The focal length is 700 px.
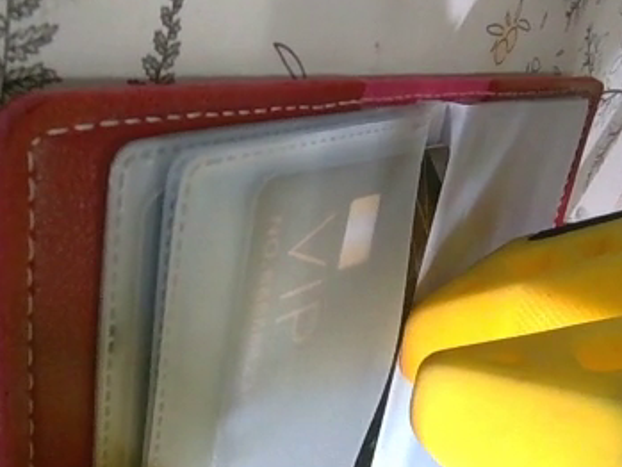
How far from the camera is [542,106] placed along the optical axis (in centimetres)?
15.8

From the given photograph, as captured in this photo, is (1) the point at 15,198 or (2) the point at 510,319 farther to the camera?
(2) the point at 510,319

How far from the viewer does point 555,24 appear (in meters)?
0.160

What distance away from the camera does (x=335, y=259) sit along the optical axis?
0.107m

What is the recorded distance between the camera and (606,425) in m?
0.090

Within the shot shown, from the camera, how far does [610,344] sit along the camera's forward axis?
0.338ft

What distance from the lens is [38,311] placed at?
2.62 inches

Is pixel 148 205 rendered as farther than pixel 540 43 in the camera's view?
No

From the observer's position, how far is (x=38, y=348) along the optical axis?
0.223ft

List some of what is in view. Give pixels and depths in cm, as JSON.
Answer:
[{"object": "pale credit card", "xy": [293, 266], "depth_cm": 9.8}]

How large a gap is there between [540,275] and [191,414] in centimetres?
7.5

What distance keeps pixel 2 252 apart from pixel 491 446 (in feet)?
0.250

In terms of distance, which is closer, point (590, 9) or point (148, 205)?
point (148, 205)

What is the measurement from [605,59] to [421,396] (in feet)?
0.409

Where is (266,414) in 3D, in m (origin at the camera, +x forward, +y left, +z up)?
(0.106, 0.007, -0.028)

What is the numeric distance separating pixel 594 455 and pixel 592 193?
160mm

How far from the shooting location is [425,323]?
0.134 m

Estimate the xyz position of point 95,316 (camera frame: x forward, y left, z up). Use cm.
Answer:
(7.3, 2.3, -0.9)
